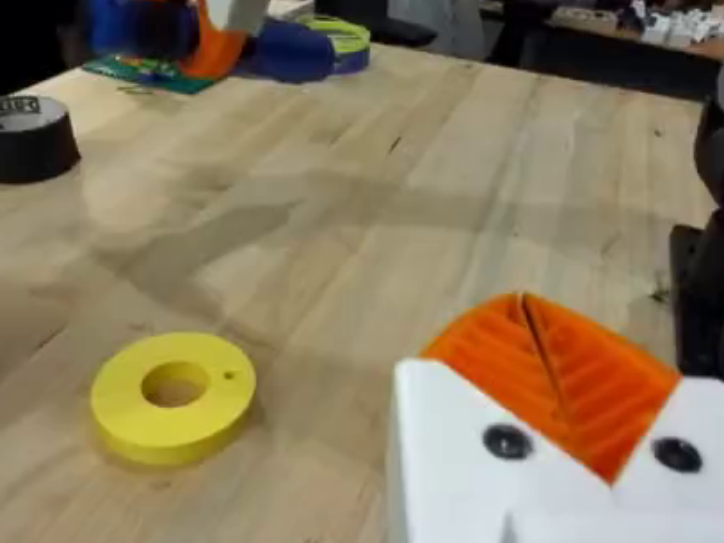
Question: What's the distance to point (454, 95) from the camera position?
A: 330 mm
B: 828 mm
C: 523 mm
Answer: B

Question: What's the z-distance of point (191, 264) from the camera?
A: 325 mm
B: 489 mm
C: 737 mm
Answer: B

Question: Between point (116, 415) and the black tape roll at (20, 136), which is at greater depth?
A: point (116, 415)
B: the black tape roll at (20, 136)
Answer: B

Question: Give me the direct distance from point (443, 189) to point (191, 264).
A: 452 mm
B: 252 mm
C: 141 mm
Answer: B

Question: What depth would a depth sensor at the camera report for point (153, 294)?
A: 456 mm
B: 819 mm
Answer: A

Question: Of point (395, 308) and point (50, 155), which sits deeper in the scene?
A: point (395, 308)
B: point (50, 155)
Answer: B

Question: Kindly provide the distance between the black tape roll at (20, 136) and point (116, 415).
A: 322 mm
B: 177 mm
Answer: A

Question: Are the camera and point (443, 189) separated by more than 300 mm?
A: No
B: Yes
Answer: B

